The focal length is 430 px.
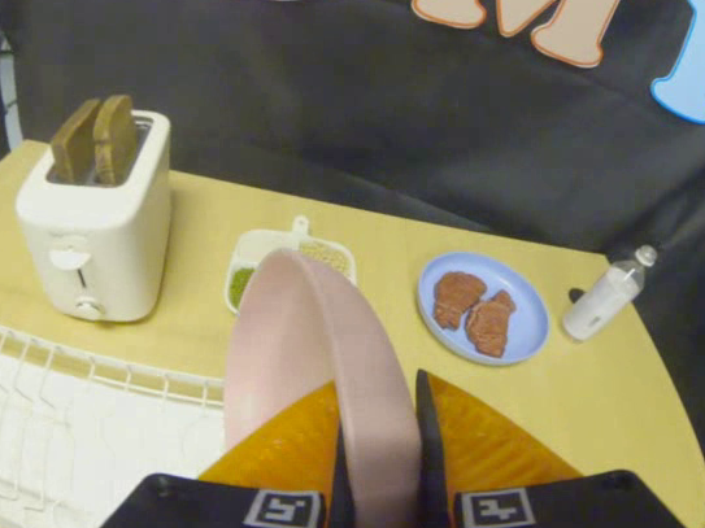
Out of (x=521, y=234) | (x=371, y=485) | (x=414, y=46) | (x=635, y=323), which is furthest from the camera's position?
(x=521, y=234)

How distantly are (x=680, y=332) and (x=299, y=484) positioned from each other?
1.108 meters

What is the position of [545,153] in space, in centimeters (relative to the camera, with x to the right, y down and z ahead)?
(34.7, -22.3, 68.5)

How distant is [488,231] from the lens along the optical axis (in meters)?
0.821

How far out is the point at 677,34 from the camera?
1.533 feet

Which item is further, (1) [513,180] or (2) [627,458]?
(1) [513,180]

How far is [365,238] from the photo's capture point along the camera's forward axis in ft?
2.089

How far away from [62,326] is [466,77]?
0.696m

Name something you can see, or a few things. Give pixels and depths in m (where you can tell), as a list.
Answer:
- small divided tray [262, 245]
- small blue dish [529, 324]: 0.553 m
- white toaster [96, 232]: 0.325 m
- pink plate [321, 356]
- little white bottle [608, 293]: 0.500 m
- wooden table [608, 393]: 0.506 m

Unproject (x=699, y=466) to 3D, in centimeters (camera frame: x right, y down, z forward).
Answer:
(51.4, 39.4, 41.7)

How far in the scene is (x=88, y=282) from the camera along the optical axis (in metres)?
0.362

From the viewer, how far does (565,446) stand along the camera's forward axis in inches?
16.95

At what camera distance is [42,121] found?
2.149 ft

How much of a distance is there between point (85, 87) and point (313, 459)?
82.5 centimetres

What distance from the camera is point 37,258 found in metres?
0.340

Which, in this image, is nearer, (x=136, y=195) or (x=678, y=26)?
(x=136, y=195)

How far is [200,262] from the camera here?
52.5 cm

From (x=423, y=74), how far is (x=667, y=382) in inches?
28.36
